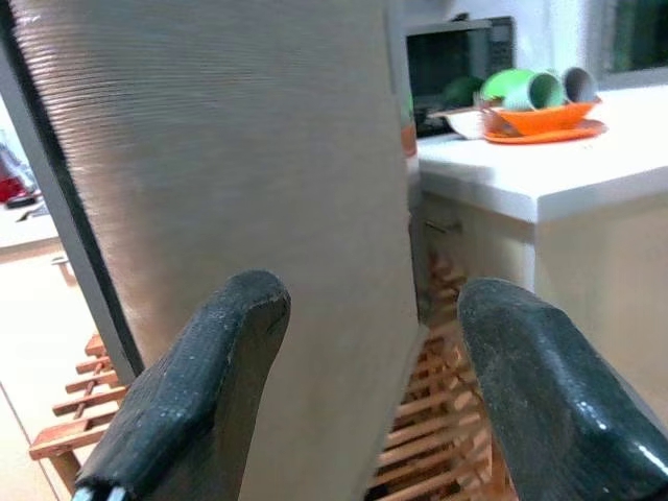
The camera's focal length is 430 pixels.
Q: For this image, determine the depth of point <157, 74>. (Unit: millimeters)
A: 205 mm
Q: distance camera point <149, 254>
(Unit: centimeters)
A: 22.2 cm
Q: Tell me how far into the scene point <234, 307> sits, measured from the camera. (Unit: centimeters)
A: 7.4 cm
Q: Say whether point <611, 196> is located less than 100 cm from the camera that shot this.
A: yep
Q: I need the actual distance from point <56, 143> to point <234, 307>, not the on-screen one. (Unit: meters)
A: 0.179 m
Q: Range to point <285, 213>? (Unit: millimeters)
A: 281 mm
